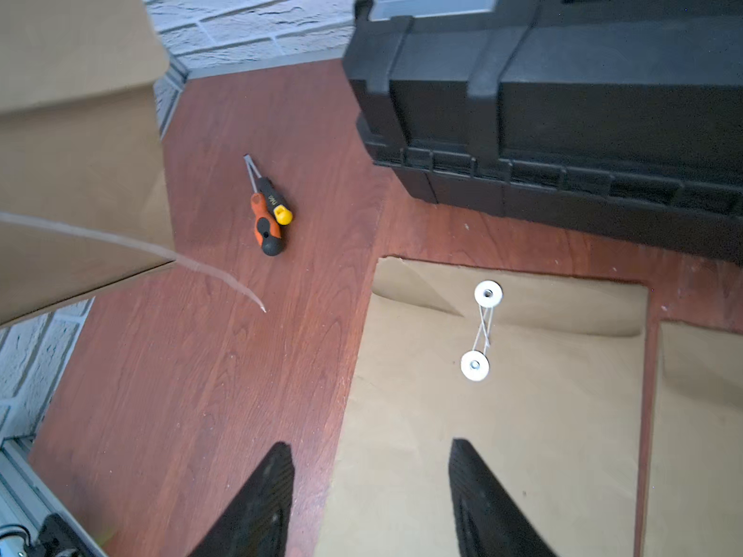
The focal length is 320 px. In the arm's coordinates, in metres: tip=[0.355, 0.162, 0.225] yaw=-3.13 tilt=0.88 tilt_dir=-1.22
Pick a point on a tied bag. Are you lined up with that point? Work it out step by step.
Tied bag: pixel (501, 418)
Spot straight below the gripper: (464, 423)
Error right in the image: about 0.030 m
Error up in the image: about 0.005 m
Image right, in the arm's axes = (cos(yaw), sin(yaw)) = (cos(-3.13), sin(-3.13)) = (-1.000, -0.012)
Image up, in the arm's axes = (-sin(yaw), cos(yaw)) = (0.012, -1.000)
Move = error right * image right + error up * image up = 0.030 * (-1.000, -0.012) + 0.005 * (0.012, -1.000) = (-0.030, -0.005) m
Target = tip + move = (0.355, 0.162) + (-0.030, -0.005) = (0.325, 0.157) m
Length of the move = sqrt((-0.030)^2 + (-0.005)^2) = 0.030 m
Lined up (within 0.02 m)? 0.030 >= 0.02, so no
